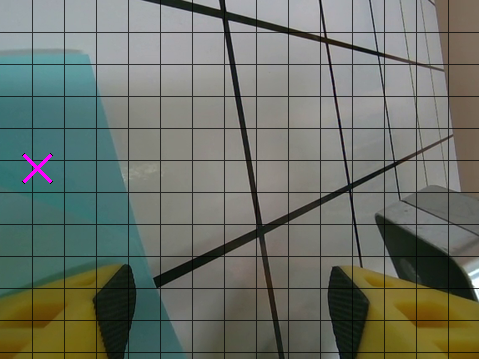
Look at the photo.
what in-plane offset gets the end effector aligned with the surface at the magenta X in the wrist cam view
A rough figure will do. Left: 0.05 m, up: 0.03 m
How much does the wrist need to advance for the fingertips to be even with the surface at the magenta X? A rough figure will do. 0.01 m
